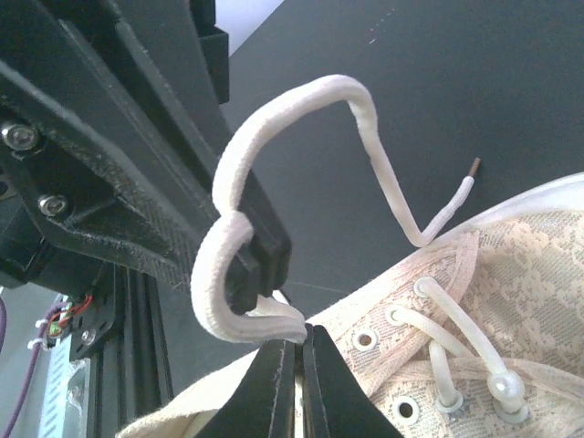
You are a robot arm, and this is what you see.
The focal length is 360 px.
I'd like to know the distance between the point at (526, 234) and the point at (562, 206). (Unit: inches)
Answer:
0.6
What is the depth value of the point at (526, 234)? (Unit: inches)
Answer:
5.0
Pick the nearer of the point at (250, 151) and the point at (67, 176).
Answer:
point at (250, 151)
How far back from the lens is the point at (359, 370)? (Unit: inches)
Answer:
5.0
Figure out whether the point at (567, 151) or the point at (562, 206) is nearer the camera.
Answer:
point at (562, 206)
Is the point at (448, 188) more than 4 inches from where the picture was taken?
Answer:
Yes
